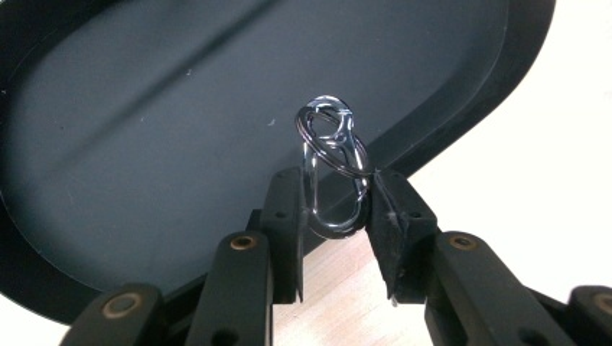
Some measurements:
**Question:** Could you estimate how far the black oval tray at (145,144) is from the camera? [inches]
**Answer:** 6.2 inches

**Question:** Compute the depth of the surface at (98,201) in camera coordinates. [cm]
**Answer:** 15.7 centimeters

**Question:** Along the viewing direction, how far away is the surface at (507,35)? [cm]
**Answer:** 17.6 centimeters

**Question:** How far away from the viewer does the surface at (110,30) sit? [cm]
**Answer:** 14.9 centimeters

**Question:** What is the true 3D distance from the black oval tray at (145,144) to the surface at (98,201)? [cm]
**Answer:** 3.7 centimeters

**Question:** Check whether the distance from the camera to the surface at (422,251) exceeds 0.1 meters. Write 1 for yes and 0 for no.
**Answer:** 0

